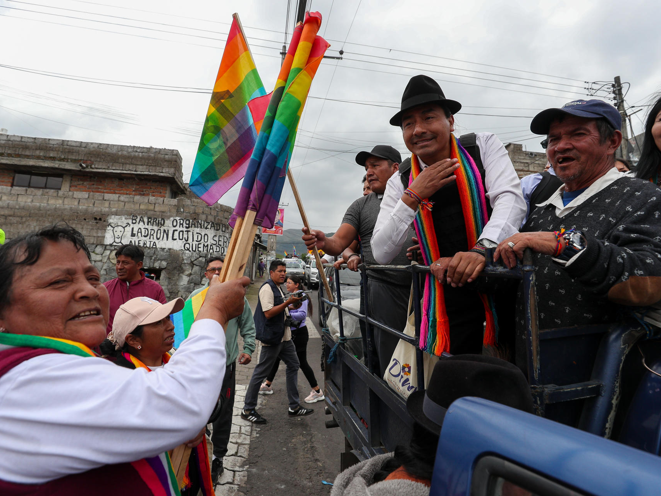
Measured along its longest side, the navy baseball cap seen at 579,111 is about 0.9 ft.
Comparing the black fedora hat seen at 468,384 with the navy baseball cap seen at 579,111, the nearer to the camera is the black fedora hat.
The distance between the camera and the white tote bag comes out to 5.1 ft.
